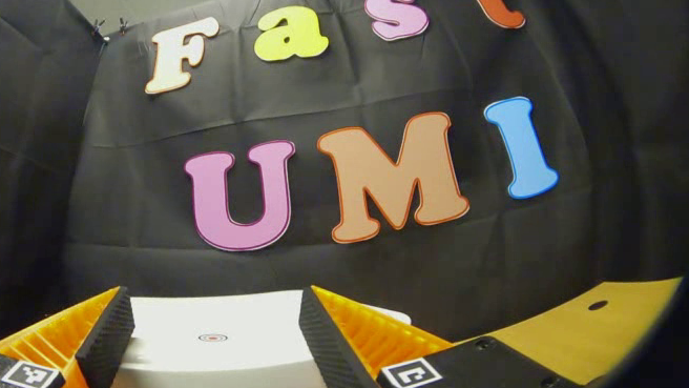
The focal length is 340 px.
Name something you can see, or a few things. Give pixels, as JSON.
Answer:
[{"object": "wooden desktop", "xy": [571, 334]}]

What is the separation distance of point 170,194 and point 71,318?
728 millimetres

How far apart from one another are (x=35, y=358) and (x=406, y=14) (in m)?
1.08

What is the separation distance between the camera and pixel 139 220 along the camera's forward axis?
0.73 meters

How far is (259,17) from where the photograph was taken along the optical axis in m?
0.90

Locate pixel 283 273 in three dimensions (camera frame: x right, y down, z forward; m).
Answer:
(-0.119, 0.195, 0.686)

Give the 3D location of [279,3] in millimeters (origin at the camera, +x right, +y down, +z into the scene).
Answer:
(-168, -704, 914)

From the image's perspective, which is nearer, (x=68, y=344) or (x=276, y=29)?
(x=68, y=344)

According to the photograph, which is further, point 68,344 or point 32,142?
point 32,142

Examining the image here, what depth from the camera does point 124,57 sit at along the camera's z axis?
88.1cm

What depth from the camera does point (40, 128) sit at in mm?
609

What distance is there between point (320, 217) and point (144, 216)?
0.45m

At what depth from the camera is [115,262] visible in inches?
27.81

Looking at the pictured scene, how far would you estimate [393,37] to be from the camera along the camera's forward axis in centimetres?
83.6

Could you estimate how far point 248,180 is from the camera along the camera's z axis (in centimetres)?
74.2

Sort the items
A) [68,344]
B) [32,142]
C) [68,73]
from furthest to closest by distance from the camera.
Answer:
[68,73] > [32,142] > [68,344]

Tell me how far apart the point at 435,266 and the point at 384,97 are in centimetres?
45.5

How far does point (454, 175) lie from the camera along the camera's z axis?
2.383 ft
